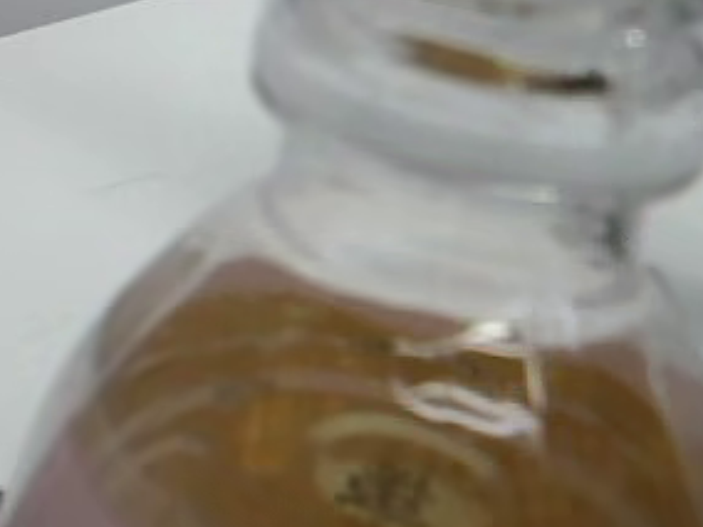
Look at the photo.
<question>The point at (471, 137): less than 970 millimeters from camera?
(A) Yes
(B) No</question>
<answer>(A)</answer>
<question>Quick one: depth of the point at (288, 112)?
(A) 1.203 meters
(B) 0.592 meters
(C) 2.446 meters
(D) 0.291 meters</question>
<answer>(B)</answer>
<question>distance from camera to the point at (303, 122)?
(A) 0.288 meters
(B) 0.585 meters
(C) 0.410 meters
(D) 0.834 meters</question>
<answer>(B)</answer>
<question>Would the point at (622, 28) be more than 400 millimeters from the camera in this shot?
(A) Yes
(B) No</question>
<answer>(A)</answer>
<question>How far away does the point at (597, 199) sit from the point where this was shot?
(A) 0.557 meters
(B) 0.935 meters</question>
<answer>(A)</answer>
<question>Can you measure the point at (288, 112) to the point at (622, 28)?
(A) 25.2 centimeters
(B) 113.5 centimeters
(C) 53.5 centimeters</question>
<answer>(A)</answer>
